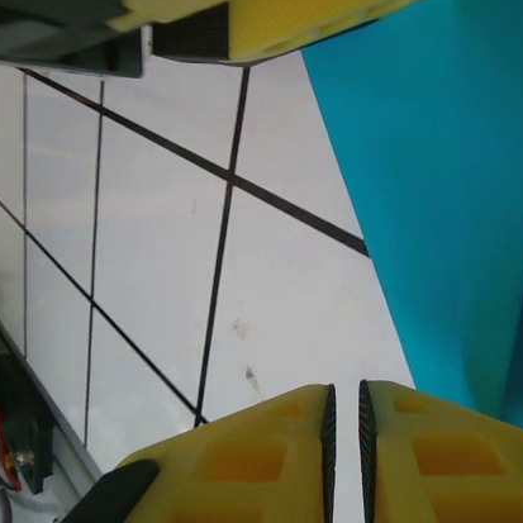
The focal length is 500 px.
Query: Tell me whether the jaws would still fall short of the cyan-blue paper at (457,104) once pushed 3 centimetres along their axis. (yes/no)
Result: yes
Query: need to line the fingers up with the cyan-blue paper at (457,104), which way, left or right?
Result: right
